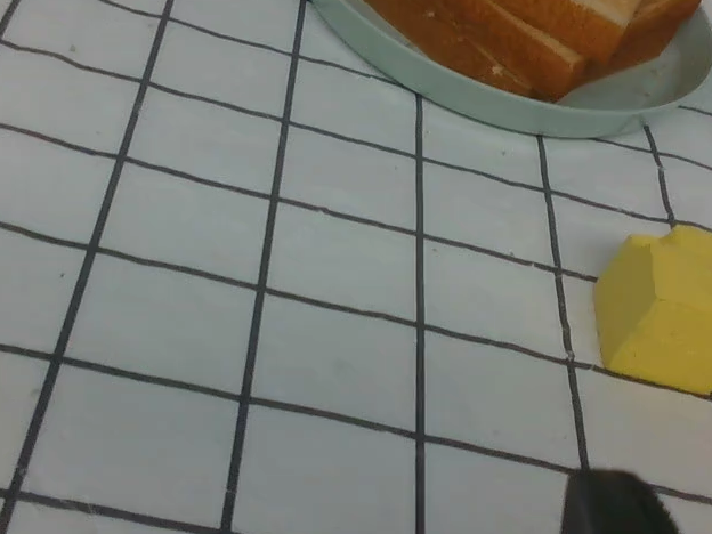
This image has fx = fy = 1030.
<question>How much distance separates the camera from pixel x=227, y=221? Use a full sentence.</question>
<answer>The distance from the camera to pixel x=227, y=221 is 0.298 meters.</answer>
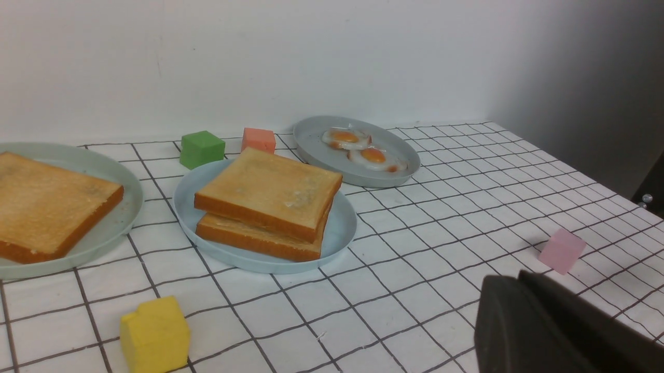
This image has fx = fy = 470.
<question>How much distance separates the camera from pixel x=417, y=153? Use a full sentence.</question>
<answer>The distance from the camera to pixel x=417, y=153 is 0.739 meters.</answer>
